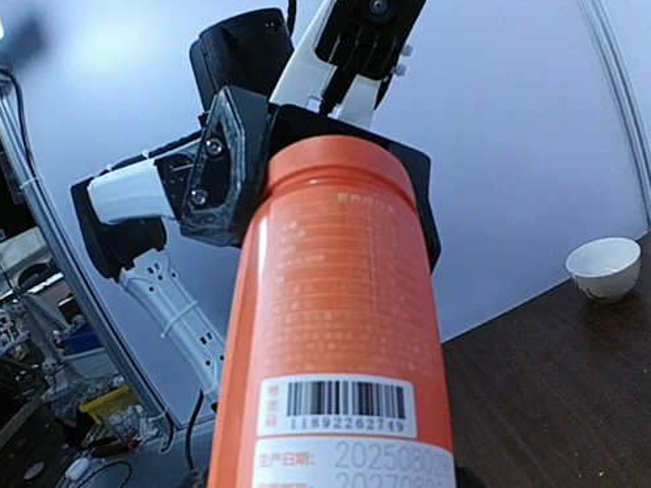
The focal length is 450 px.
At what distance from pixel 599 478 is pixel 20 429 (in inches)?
171.80

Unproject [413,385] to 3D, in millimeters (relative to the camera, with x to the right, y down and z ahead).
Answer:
(16, 26, 79)

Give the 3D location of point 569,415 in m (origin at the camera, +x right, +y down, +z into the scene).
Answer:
(0.270, 0.188, 0.416)

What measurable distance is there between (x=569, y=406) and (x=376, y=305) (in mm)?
465

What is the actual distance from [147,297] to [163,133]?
0.285 m

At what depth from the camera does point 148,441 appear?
747 millimetres

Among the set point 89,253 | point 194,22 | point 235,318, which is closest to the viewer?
point 235,318

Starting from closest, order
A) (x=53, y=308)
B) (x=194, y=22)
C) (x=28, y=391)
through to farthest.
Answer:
(x=194, y=22) < (x=53, y=308) < (x=28, y=391)

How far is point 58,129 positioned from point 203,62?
528 millimetres

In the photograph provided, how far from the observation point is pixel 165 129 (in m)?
0.647

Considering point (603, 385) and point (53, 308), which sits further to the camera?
point (53, 308)

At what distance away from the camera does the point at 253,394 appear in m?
0.077

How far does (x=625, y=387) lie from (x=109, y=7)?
0.898 meters

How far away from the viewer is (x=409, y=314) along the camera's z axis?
0.292ft

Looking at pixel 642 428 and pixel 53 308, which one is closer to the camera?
pixel 642 428

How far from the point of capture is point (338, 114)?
0.200 meters

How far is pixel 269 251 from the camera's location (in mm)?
99

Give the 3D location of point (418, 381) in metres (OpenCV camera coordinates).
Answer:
(0.018, 0.026, 0.080)

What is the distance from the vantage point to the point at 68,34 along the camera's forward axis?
601mm

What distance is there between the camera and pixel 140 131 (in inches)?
25.39

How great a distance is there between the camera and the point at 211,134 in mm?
163

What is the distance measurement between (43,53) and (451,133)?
27.45 inches

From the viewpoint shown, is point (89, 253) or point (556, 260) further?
point (556, 260)
